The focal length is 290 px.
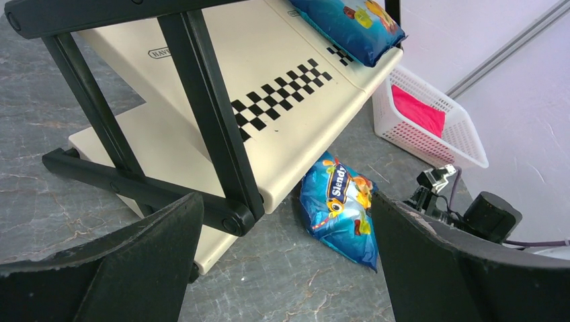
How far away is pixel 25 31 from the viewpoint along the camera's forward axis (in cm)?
21.2

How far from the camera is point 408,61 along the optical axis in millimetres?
860

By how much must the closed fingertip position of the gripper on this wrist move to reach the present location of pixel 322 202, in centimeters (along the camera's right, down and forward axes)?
(6.0, 5.3, 35.5)

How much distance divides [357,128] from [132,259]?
71.4 centimetres

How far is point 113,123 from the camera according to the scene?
265mm

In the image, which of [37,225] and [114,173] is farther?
[37,225]

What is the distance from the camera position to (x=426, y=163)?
0.824 metres

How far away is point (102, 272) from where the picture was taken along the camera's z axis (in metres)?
0.068

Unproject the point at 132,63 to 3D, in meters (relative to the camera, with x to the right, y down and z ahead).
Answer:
(-0.125, -0.078, 0.229)

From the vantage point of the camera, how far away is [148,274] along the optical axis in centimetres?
9.0

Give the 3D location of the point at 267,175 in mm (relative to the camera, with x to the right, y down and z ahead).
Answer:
(-18, 11, 228)

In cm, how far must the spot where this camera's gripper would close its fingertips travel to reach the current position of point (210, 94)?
7.1

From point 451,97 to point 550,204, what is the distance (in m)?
0.441

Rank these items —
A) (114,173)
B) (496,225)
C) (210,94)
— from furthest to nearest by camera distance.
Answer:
(496,225), (114,173), (210,94)

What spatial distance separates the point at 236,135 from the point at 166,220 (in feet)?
0.298

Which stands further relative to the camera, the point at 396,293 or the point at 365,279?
the point at 365,279

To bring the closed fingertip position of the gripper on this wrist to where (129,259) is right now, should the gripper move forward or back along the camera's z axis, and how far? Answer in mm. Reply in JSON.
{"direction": "back", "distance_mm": 70}

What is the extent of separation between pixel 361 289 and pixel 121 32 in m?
0.487

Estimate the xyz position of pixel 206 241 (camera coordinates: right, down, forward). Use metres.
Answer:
(-0.110, 0.105, 0.381)

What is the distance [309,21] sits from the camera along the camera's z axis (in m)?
0.410

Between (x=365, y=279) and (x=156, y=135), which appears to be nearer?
(x=156, y=135)

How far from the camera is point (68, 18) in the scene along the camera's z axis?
177mm

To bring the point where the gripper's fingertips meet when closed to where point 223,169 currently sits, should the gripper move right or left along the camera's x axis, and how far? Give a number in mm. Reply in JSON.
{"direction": "left", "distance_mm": 42}

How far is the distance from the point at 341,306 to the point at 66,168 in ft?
1.386

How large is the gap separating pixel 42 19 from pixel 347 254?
0.481 m

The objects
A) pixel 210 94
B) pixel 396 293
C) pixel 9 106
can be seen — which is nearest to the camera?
pixel 396 293

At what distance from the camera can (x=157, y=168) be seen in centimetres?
40.4
